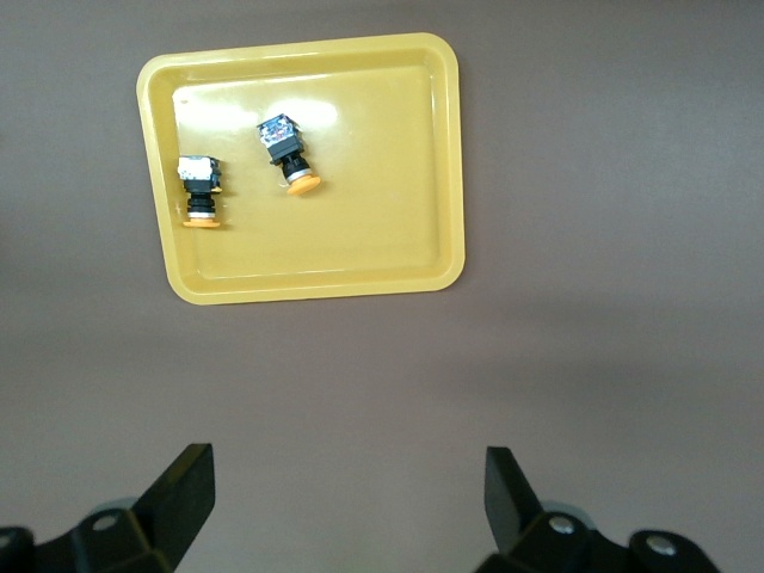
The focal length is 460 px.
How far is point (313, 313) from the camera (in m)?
0.552
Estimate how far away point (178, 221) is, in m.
0.519
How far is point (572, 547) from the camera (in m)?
0.097
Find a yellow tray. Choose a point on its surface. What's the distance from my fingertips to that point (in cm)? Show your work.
Where the fingertips would meet: at (354, 456), depth ≈ 16.4 cm
Yellow tray: at (373, 102), depth ≈ 50.3 cm
Ahead = object depth - fingertip depth = 50.3 - 16.4 = 33.9 cm
Right of the fingertips ≈ -0.2 cm
Down from the fingertips ≈ -26.3 cm
Distance = √(ahead² + right² + down²) = √(33.9² + (-0.2)² + (-26.3)²) = 42.9 cm
